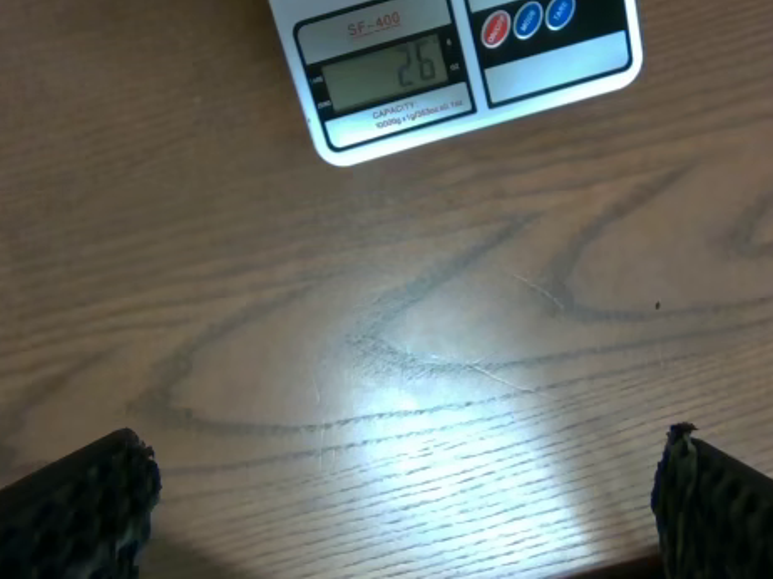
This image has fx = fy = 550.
distance camera to the display ... 0.234 m
distance from camera to the white scale ... 0.234 m
the display len ... 0.051 m
gripper opening for the display ... 0.020 m
3D distance between the display near (400, 69) and the white scale near (430, 57) ... 0.014 m
